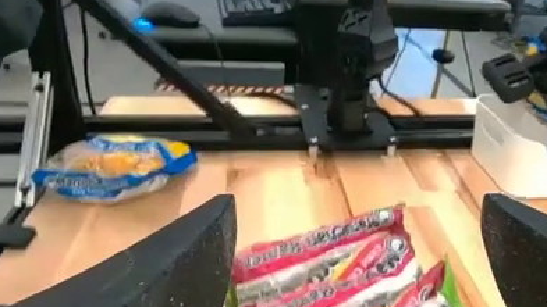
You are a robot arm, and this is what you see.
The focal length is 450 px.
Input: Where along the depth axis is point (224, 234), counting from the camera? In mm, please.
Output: 96 millimeters.
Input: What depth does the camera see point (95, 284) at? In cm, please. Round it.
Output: 7 centimeters.
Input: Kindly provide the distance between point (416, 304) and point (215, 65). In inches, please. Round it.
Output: 28 inches.
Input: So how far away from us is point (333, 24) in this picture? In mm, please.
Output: 844 millimeters.
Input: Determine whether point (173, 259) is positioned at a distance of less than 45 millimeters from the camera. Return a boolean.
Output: False
